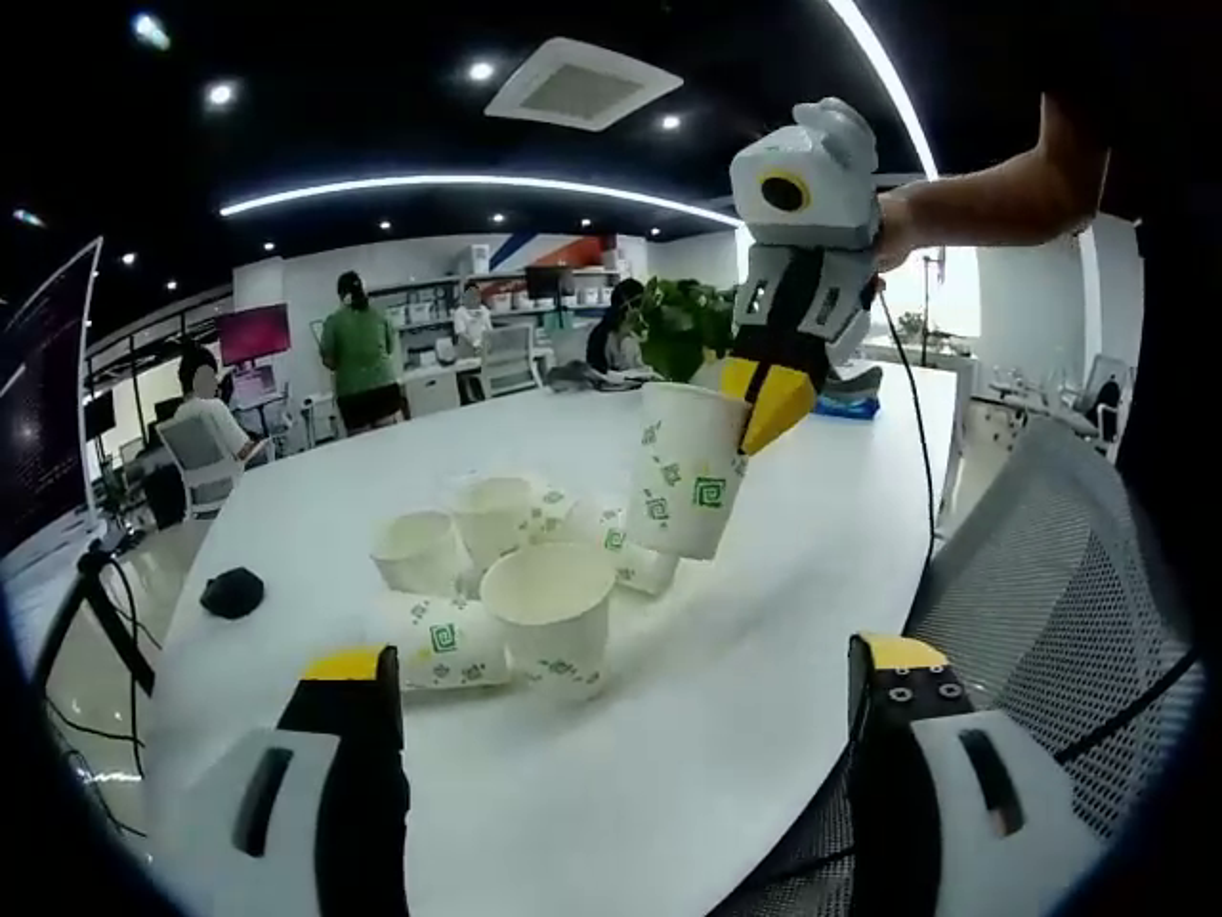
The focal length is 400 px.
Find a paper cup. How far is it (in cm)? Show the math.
Position in the image: (690, 469)
Edges: (677, 554), (700, 388)
Size in pixels = √((700 − 677)² + (554 − 388)²) = 168 px
True size ≈ 8.5 cm
Depth = focal length × true size / size in pixels = 400 × 8.5 / 168 = 20.2 cm
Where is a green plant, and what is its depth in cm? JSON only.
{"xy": [680, 316], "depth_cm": 82.2}
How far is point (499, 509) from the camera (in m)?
0.301
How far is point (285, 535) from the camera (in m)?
0.423
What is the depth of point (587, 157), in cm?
352.1
